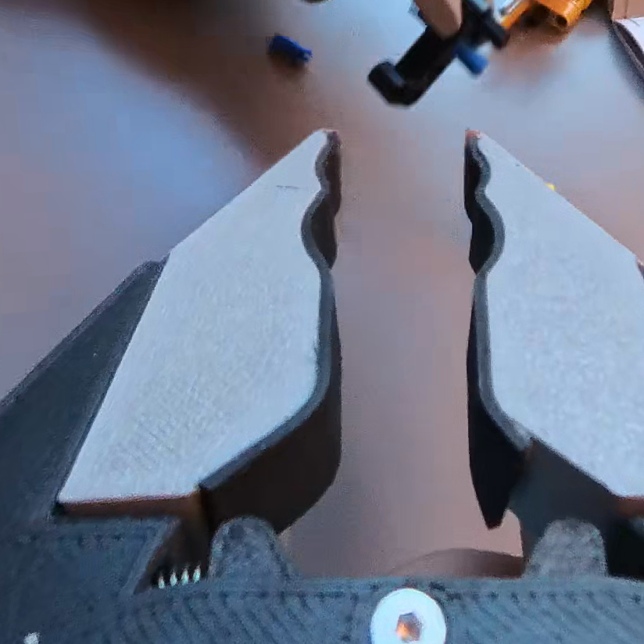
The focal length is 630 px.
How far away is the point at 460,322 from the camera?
18.1 centimetres

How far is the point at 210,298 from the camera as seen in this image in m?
0.09

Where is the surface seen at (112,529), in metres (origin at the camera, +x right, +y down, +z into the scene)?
(-0.019, 0.019, 0.069)

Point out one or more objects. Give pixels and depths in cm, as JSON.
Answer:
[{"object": "blue pin", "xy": [288, 48], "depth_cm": 20.9}]

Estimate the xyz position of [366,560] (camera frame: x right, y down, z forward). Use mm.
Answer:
(12, 54, 162)

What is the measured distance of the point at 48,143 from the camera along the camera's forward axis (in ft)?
0.66

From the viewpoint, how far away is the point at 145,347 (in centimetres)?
8.6

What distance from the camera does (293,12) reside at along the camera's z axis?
0.723ft

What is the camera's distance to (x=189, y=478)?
0.07 metres

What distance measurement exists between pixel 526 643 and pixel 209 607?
1.00 inches

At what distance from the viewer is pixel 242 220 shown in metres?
0.10

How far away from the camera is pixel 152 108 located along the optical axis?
8.10 inches
